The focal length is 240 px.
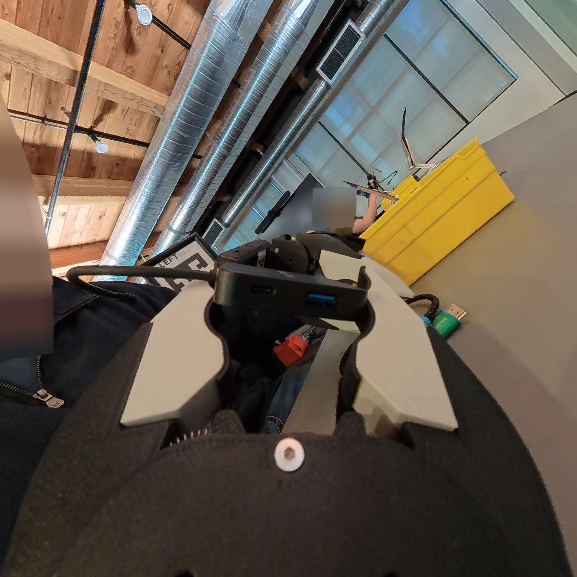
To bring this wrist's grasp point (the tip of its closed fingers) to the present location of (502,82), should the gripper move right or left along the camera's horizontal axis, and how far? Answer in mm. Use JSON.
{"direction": "right", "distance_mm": 3276}

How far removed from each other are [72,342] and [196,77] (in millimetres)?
2946

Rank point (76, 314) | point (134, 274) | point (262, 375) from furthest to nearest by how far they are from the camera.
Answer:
1. point (262, 375)
2. point (76, 314)
3. point (134, 274)

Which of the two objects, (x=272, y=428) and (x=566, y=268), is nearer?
(x=566, y=268)

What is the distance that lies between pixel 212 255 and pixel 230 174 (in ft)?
13.398

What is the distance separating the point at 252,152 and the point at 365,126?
2193 millimetres

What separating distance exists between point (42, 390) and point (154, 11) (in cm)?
339.7

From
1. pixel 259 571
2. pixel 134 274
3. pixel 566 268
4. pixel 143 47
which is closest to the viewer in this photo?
pixel 259 571

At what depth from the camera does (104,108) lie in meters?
2.507

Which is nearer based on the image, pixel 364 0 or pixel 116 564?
pixel 116 564

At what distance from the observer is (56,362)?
310 mm

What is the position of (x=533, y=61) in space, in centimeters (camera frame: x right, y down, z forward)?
(353.8, -327.8, 349.0)

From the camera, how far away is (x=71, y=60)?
6.239 ft

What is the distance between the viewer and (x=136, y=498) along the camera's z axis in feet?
0.143

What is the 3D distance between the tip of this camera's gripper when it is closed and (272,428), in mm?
266

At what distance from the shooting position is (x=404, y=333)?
85 millimetres

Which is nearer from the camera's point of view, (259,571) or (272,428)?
(259,571)

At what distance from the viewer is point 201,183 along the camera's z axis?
356.8cm

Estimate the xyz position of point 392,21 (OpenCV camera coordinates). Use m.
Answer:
(1.659, -4.278, 3.879)

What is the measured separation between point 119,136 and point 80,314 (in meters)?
3.497

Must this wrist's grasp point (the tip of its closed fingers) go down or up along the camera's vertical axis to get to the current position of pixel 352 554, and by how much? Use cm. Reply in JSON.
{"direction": "down", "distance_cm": 5.7}

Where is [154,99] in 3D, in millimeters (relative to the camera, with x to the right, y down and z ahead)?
(-1415, -1992, 2558)

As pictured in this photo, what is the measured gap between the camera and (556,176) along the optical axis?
1.003 ft

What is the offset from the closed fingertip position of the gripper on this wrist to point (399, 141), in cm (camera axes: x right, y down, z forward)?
(201.3, -264.5, 422.5)

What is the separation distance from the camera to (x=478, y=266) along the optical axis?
272 mm

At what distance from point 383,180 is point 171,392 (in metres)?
5.351

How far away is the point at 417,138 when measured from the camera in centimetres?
427.5
